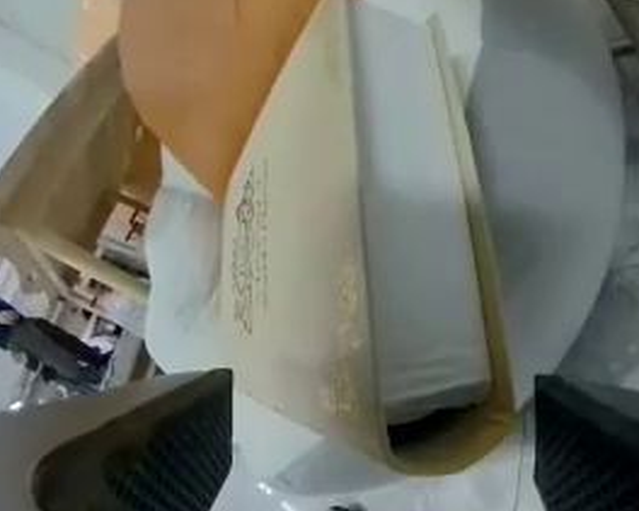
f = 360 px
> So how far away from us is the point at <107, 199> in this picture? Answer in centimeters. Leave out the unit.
184.1
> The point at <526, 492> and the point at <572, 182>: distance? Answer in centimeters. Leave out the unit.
30.7
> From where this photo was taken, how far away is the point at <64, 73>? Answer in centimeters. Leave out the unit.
157.6
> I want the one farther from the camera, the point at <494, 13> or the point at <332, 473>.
point at <332, 473>
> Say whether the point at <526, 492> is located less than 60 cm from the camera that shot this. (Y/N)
Y.
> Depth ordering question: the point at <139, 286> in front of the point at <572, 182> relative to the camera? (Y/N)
N.
